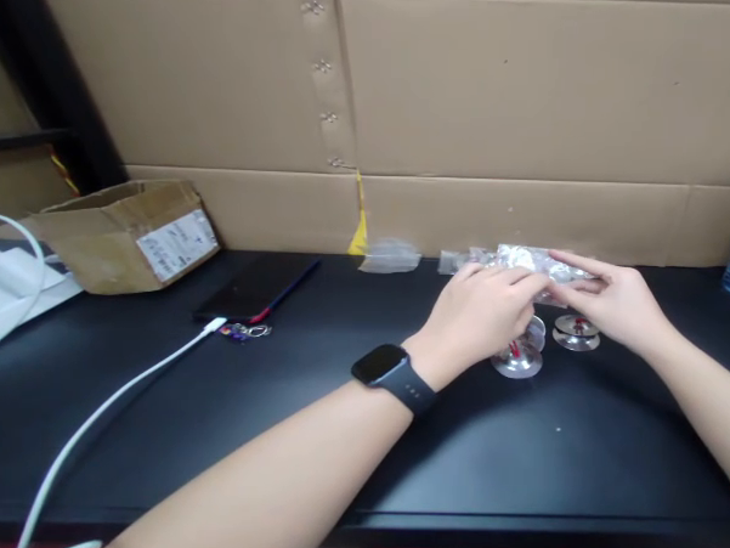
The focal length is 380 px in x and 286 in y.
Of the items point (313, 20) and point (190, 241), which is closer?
point (313, 20)

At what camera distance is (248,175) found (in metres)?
0.574

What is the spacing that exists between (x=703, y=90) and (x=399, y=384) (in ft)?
1.743

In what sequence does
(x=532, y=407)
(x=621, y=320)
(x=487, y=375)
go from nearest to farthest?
(x=621, y=320), (x=532, y=407), (x=487, y=375)

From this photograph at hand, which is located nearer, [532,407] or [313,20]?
[532,407]

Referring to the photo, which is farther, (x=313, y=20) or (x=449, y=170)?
(x=449, y=170)

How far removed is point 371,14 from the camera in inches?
14.63

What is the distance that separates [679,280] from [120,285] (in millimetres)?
753

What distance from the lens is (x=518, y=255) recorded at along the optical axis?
41.5 cm

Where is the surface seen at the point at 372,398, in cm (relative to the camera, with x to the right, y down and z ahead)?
(1.0, 11.2, 30.1)

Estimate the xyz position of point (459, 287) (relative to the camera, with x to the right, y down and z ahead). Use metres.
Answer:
(0.086, 0.018, 0.352)

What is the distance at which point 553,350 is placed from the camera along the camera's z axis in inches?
15.98

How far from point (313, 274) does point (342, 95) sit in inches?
12.47

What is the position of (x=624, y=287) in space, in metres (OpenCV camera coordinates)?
(0.237, 0.024, 0.314)

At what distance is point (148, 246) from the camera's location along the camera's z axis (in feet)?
1.828

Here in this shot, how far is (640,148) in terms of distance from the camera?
1.284 feet

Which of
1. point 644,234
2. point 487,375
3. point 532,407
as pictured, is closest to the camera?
point 532,407

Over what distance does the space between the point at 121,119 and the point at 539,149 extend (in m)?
0.540

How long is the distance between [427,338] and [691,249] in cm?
47.5

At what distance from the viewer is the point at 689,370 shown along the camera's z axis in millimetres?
269

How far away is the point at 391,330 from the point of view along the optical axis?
46.2 cm

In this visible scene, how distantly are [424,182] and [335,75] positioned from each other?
0.202m

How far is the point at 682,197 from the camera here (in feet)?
1.375
